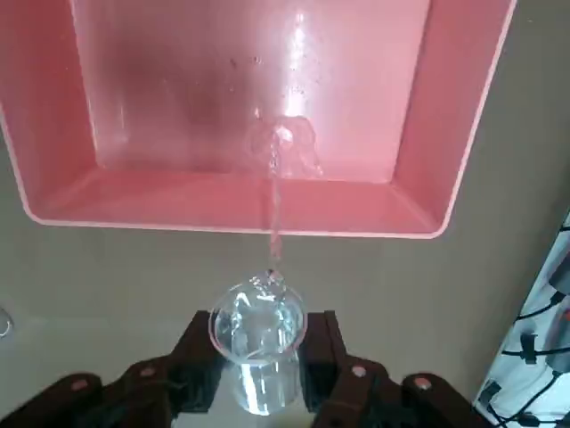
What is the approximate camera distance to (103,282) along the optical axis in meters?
0.398

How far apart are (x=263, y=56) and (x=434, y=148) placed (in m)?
0.169

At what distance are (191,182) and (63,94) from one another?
12.3 cm

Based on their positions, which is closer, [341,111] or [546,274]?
[341,111]

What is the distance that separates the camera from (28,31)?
23.3 cm

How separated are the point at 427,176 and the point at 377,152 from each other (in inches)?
2.65

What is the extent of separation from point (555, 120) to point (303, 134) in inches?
10.42

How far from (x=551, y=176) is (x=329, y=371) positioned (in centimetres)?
40.7

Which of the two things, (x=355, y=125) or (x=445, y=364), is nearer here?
(x=355, y=125)

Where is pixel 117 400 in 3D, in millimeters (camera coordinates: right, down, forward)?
(-45, 48, 90)

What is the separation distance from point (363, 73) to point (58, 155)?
27.1 cm

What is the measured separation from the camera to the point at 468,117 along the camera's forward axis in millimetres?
248

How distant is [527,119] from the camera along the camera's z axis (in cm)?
35.2

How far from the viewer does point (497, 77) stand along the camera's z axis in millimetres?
332

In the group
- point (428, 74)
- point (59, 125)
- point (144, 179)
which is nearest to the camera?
point (59, 125)

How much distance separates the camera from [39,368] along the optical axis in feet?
1.477

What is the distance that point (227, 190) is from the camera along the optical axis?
0.324 meters

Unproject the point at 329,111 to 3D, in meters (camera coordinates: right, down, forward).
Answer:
(0.040, -0.101, 0.330)

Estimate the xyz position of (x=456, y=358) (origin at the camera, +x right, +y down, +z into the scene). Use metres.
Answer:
(0.250, 0.210, 0.507)

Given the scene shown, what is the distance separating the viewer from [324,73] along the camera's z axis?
0.314m

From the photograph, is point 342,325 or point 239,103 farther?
point 342,325

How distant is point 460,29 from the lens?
257mm

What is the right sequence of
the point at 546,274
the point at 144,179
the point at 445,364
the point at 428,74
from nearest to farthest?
the point at 428,74, the point at 144,179, the point at 546,274, the point at 445,364
